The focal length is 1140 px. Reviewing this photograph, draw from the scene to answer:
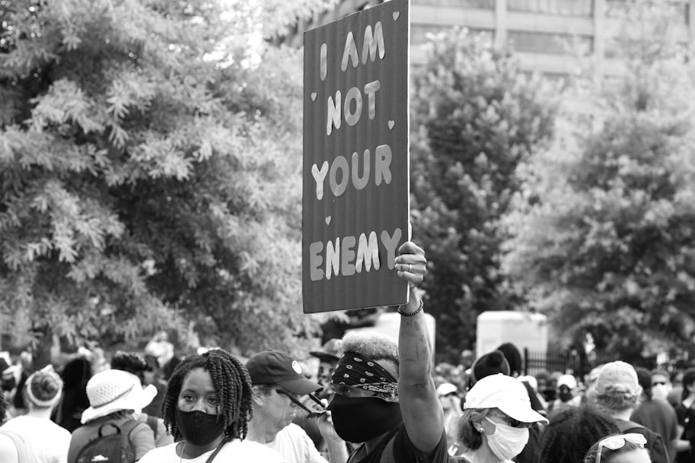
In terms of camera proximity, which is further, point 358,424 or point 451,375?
point 451,375

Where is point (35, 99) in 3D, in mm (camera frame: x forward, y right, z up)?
(13299, -3642, 1546)

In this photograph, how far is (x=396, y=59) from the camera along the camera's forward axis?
360 cm

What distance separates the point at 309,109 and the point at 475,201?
95.4 feet

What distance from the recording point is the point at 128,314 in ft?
47.4

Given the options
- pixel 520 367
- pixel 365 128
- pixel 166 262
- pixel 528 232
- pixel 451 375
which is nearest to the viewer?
pixel 365 128

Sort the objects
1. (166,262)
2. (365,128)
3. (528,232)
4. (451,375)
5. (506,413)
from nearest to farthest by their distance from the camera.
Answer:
1. (365,128)
2. (506,413)
3. (166,262)
4. (451,375)
5. (528,232)

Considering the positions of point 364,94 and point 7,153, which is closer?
point 364,94

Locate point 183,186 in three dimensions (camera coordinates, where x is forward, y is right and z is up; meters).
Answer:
(14.57, -2.10, 0.57)

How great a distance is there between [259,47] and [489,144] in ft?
61.5

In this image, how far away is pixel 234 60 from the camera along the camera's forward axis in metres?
15.0

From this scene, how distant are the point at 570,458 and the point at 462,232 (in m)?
28.6

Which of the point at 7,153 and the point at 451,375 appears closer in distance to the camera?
the point at 7,153

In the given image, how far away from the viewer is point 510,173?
33.7 metres

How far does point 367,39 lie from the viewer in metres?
3.74

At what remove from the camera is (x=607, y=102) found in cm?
2743

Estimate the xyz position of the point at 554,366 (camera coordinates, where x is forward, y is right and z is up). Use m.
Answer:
(25.95, 4.74, -3.10)

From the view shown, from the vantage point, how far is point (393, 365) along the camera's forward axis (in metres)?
3.94

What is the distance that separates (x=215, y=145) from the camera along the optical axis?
1368 cm

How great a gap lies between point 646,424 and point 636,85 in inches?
731

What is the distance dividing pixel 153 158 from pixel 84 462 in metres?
8.13

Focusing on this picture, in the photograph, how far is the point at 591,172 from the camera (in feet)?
89.0

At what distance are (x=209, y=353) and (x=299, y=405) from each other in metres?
1.31
